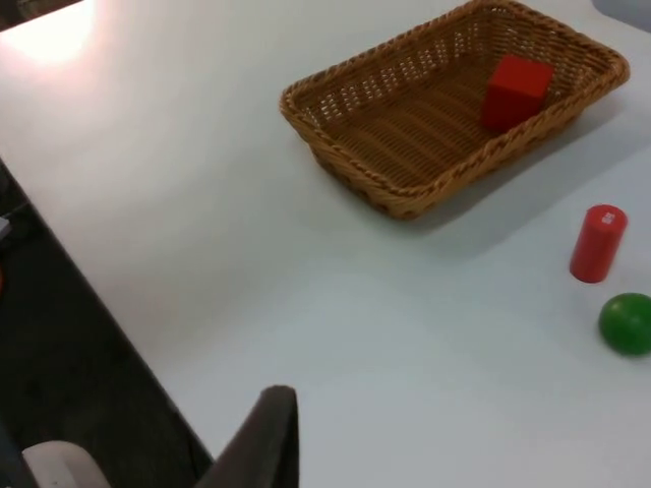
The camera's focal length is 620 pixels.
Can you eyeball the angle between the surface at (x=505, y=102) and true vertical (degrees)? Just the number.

3

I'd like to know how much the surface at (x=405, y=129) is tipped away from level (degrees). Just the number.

1

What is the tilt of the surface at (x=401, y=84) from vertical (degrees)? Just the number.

17

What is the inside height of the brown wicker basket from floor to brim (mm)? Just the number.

54

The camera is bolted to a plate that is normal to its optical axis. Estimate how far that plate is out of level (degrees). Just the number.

44

